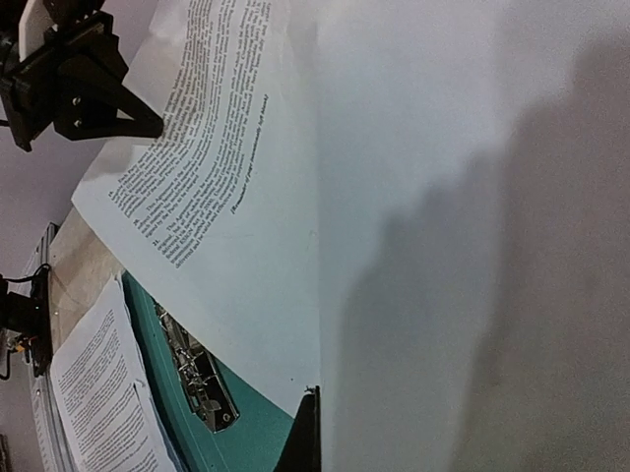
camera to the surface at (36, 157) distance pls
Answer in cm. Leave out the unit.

45.2

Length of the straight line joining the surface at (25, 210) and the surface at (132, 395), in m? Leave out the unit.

0.527

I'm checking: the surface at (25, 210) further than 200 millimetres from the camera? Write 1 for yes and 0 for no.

1

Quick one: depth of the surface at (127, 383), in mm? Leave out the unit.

252

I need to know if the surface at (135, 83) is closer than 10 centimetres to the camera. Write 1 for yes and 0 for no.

0

